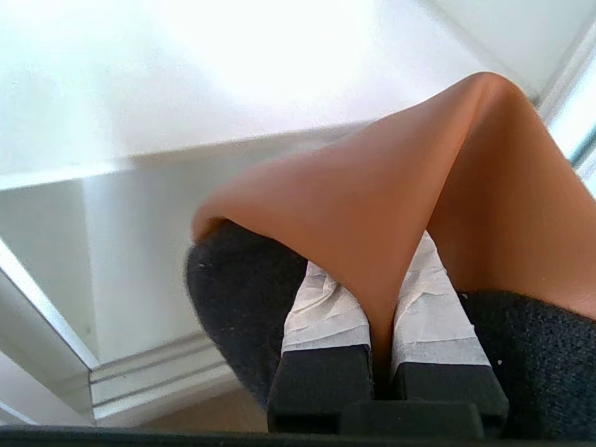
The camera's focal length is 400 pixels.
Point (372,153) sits 0.126 m from the camera.
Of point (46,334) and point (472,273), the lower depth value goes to point (472,273).
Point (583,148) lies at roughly 0.678 m from the camera.
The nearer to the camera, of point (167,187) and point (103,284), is point (103,284).
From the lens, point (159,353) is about 0.810 m away.
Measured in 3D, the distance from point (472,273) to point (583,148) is 0.705 m.
